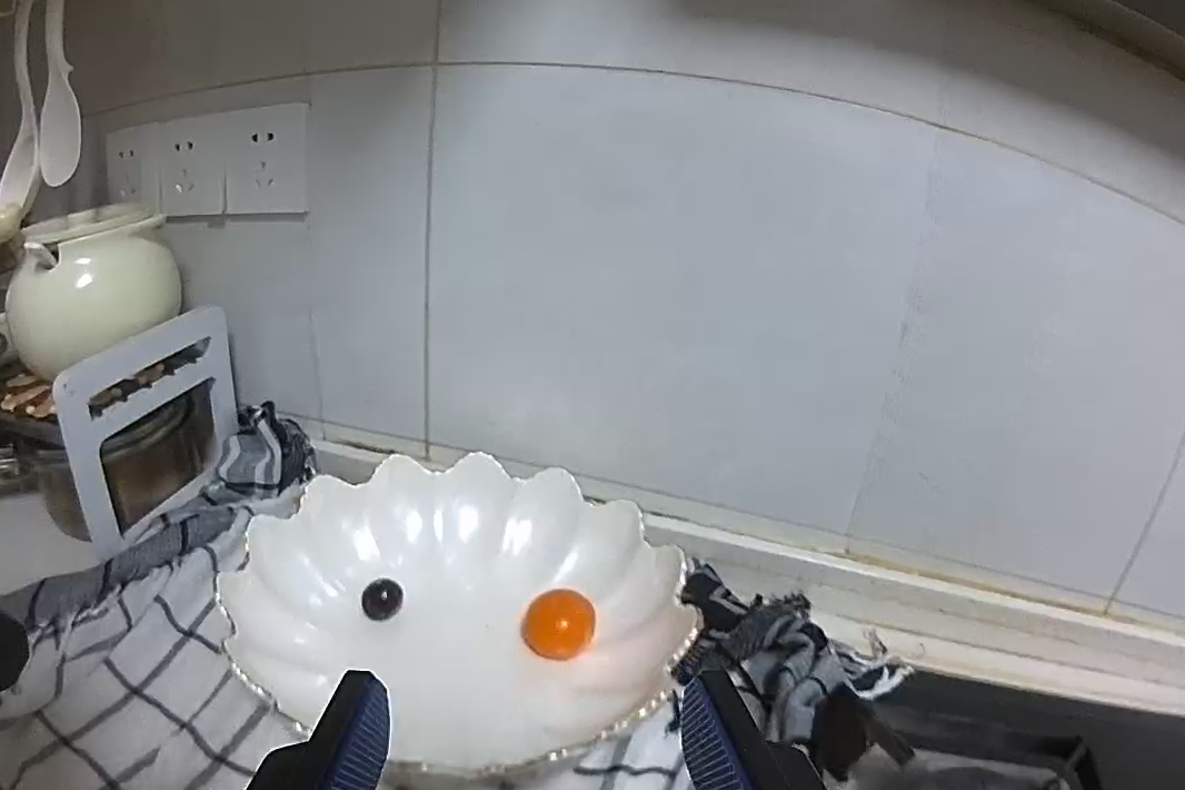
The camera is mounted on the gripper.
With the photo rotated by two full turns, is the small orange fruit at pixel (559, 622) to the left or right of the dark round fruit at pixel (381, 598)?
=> right
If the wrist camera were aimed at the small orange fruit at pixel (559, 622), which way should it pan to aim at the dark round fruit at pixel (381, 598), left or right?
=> left
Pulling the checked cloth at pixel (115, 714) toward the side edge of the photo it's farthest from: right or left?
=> right
